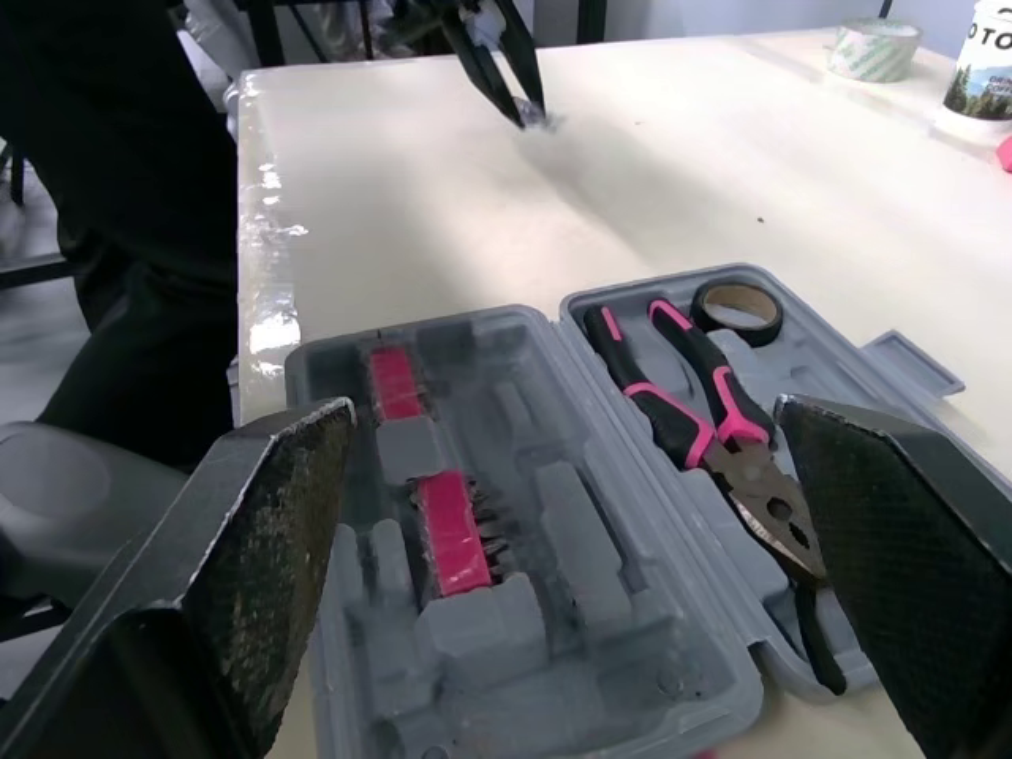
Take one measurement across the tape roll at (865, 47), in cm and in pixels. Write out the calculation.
True size ≈ 7.1 cm
Endpoints: (835, 41), (911, 58)
Size in the image = √((911 - 835)² + (58 - 41)²) = 78 px
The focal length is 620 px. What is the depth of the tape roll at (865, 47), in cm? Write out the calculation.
Depth = focal length · true size / size in the image = 620 · 7.1 / 78 = 56.4 cm
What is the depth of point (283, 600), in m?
0.07
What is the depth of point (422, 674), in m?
0.18
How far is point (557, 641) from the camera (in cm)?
18.8
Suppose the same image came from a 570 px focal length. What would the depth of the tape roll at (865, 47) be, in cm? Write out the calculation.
Depth = focal length · true size / size in the image = 570 · 7.1 / 78 = 51.9 cm
